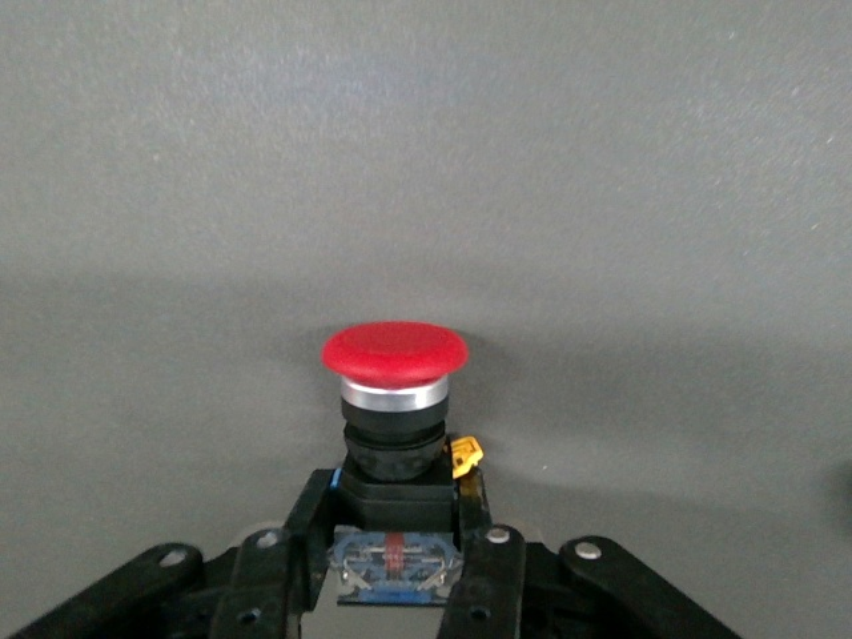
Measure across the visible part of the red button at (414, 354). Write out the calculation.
Actual span ≈ 4.0 cm
Opposite edges: (322, 354), (466, 354)
Span in the image = 466 - 322 = 144 px
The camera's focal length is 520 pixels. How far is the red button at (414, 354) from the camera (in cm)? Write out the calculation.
Distance from the camera = focal length · actual span / span in the image = 520 · 4.0 / 144 = 14.4 cm
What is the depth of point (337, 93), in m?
0.149
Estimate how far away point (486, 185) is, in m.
0.152
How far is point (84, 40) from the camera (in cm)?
14.9
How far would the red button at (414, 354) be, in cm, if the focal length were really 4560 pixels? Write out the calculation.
Distance from the camera = focal length · actual span / span in the image = 4560 · 4.0 / 144 = 126.7 cm
